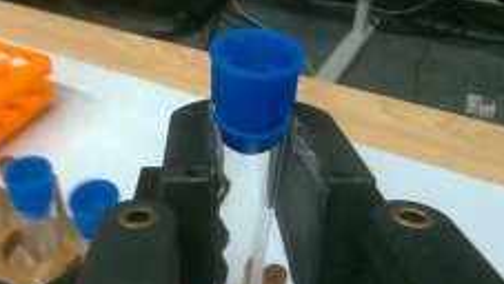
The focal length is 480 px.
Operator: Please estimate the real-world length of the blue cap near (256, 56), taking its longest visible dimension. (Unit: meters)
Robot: The length of the blue cap near (256, 56) is about 0.019 meters.
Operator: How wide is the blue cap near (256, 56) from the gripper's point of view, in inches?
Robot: The blue cap near (256, 56) has a width of 0.5 inches.
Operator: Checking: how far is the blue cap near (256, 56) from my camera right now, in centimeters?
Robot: The blue cap near (256, 56) sits 7.5 centimeters from the camera.
